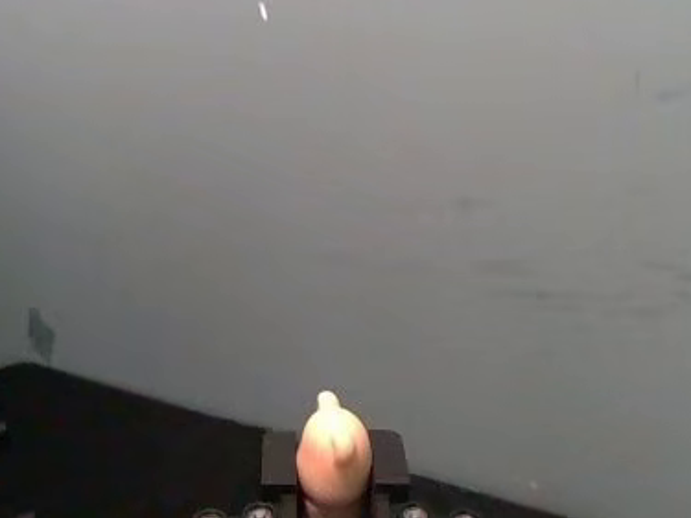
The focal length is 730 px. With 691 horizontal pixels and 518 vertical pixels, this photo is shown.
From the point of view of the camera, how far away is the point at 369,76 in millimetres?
458

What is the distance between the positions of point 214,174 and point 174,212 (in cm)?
7.1

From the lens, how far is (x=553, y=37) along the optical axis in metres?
0.384

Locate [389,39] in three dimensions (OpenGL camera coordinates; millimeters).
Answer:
(27, 134, -439)

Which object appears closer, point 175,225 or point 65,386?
point 175,225

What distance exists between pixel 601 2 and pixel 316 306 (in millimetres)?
304

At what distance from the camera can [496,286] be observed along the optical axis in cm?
46.6

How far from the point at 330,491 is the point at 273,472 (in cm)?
1.2

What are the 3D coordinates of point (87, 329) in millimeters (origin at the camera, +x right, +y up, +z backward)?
(-289, -78, -798)

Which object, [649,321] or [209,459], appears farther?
[209,459]

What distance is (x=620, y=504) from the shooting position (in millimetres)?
477

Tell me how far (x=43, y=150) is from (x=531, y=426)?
528mm

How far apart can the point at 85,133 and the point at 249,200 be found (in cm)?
20.3

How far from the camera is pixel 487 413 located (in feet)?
1.679

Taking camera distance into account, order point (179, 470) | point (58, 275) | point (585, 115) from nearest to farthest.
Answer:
point (585, 115)
point (179, 470)
point (58, 275)

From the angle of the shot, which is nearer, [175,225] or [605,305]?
[605,305]

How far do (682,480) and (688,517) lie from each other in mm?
25

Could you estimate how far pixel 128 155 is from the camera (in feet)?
2.078

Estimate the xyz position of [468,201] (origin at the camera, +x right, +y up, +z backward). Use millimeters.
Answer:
(76, 36, -453)

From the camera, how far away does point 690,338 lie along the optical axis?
1.336 feet

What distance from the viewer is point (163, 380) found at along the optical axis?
0.746 metres

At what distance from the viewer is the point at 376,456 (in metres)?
0.152

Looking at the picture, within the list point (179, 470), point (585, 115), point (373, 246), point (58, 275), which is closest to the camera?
point (585, 115)
